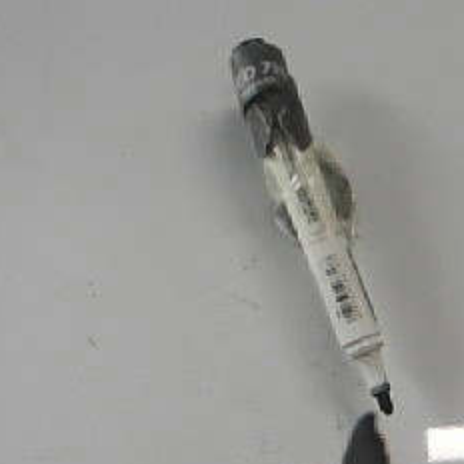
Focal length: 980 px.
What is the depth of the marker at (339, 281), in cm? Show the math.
Real span ~ 13.5 cm
Edge pixels: (259, 39), (383, 413)
Span in the image = sqrt((383 - 259)**2 + (413 - 39)**2) = 394 px
Depth = focal length * real span / span in the image = 980 * 13.5 / 394 = 33.6 cm
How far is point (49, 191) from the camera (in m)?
0.361
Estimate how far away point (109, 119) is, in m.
0.366
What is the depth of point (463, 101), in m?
0.363
